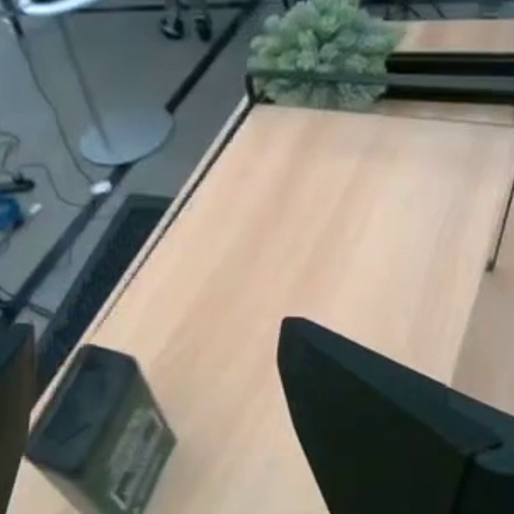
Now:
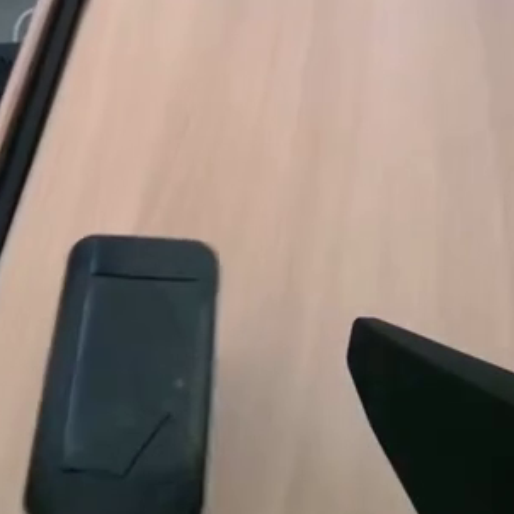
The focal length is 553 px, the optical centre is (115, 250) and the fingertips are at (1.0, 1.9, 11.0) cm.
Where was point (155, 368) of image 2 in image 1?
[90, 405]
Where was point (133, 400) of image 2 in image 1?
[76, 415]
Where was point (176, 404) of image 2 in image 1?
[92, 420]
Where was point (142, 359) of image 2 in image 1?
[86, 400]
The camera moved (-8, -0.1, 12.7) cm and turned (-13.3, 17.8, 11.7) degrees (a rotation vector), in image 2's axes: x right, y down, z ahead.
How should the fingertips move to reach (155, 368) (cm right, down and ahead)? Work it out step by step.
In image 1: (90, 405)
Lens distortion: small
Corrected for the turn = (90, 405) rotated by (13.3, -17.8, -11.7) degrees = (-65, 297)
Parallax in x = -65 - 155 = -220 px
Pixels from centre = -65 - 115 = -180 px
Depth = (focal length * move right - pixels from centre * move ahead) / parallax = (553 * (-8) - (-180) * 12.7) / (-220) = (-4424 - (-2286)) / (-220) = -2138 / (-220) = 9.7 cm
Right of the camera = (x - centre x) * depth / focal length = (155 - 115) * 9.7 / 553 = 0.7 cm
Down from the camera = (y - centre y) * depth / focal length = (368 - 250) * 9.7 / 553 = 2.1 cm
From the fingertips = (right, down, depth) - fingertips = (0.7, 2.1, 9.7) - (1.0, 1.9, 11.0) = (-0.3, 0.2, -1.3) cm
If I closed now, would that point be between the fingertips? yes
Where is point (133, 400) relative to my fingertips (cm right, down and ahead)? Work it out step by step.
In image 1: (76, 415)
Lens distortion: small
Corrected for the turn = (76, 415) rotated by (13.3, -17.8, -11.7) degrees = (-77, 310)
Parallax in x = -77 - 133 = -210 px
Pixels from centre = -77 - 115 = -192 px
Depth = (focal length * move right - pixels from centre * move ahead) / parallax = (553 * (-8) - (-192) * 12.7) / (-210) = (-4424 - (-2438.4)) / (-210) = -1985.6 / (-210) = 9.5 cm
Right of the camera = (x - centre x) * depth / focal length = (133 - 115) * 9.5 / 553 = 0.3 cm
Down from the camera = (y - centre y) * depth / focal length = (400 - 250) * 9.5 / 553 = 2.6 cm
From the fingertips = (right, down, depth) - fingertips = (0.3, 2.6, 9.5) - (1.0, 1.9, 11.0) = (-0.7, 0.7, -1.5) cm
If I closed now, would that point be between the fingertips? yes
